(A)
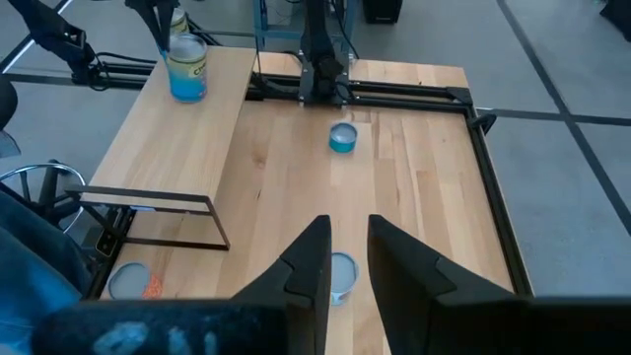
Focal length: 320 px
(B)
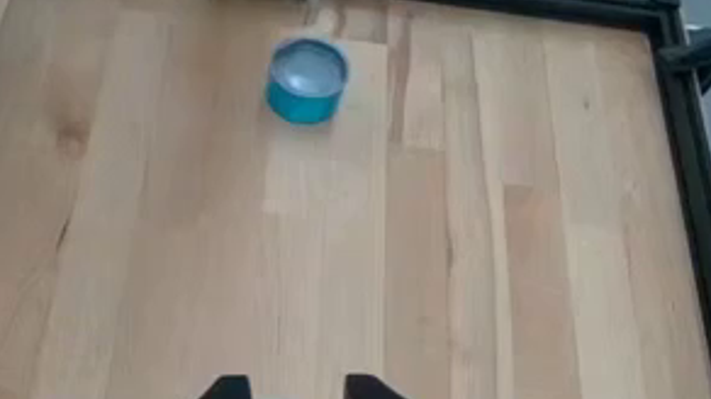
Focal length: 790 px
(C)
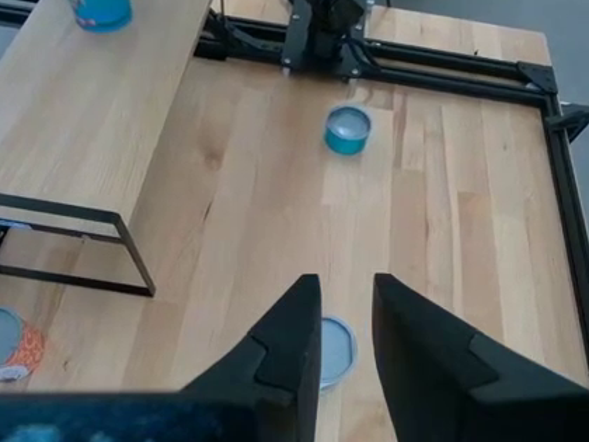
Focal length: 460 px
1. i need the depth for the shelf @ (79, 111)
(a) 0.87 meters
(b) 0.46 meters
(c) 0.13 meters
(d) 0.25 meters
b
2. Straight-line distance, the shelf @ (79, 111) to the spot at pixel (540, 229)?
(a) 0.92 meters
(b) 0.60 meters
b
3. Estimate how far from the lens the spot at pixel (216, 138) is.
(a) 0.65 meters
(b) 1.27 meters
a
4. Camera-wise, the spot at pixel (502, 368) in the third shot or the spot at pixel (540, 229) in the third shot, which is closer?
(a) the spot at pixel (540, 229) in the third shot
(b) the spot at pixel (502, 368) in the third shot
b
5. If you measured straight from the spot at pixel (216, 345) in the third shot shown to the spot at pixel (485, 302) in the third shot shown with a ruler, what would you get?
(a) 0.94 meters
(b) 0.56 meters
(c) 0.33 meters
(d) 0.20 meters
c
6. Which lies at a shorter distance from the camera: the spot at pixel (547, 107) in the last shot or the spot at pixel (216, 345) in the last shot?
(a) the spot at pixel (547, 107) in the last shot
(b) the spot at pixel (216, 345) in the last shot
b
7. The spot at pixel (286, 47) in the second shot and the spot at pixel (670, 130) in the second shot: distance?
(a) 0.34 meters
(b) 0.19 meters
a
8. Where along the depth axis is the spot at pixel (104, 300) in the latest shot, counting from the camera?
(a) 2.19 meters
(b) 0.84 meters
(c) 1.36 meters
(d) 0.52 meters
d
